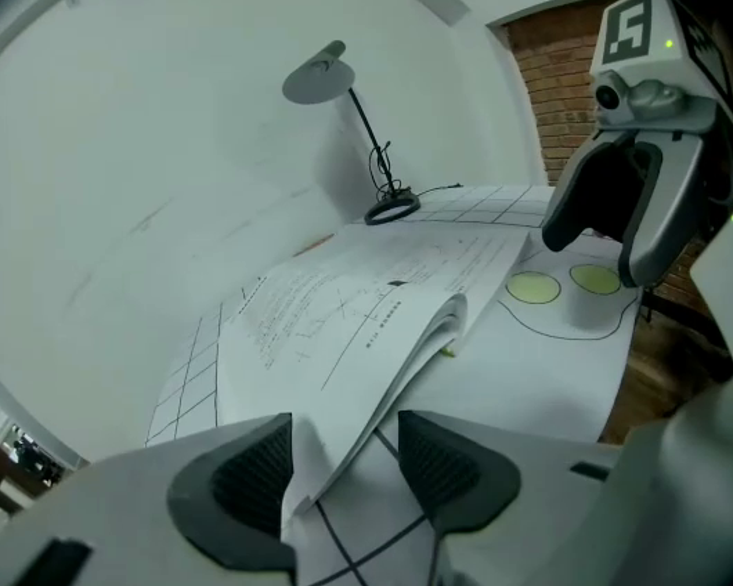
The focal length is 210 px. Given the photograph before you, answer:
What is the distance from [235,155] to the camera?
1.384 ft

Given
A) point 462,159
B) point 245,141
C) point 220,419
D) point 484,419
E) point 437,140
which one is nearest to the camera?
point 484,419

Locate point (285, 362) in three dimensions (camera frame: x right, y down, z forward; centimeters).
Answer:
(-5.3, 4.6, 12.5)

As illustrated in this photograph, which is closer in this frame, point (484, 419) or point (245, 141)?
point (484, 419)

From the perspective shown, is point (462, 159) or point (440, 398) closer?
point (440, 398)

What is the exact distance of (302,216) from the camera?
55.0cm

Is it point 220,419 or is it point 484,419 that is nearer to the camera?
point 484,419

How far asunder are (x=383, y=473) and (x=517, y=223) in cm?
33.5

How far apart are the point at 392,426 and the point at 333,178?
0.626m

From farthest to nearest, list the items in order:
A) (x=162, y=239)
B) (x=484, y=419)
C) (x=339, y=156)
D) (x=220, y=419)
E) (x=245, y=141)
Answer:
(x=339, y=156) > (x=245, y=141) > (x=162, y=239) > (x=220, y=419) > (x=484, y=419)

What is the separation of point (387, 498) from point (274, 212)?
59.7cm

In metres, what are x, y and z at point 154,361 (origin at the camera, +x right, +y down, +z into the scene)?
(-0.612, 0.187, 0.407)

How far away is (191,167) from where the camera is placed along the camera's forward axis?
0.373 metres

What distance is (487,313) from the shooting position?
15.9 cm

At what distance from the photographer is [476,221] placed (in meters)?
0.310

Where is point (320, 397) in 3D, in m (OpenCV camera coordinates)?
(-0.025, 0.058, 0.105)

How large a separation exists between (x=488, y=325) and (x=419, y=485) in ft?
0.401

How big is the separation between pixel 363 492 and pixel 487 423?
0.251 ft

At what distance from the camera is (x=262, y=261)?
51.9 cm

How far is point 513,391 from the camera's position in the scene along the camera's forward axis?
0.335ft

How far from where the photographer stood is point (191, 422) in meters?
0.156

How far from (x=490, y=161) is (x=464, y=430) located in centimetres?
122.8

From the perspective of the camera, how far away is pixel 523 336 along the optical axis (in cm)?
12.9
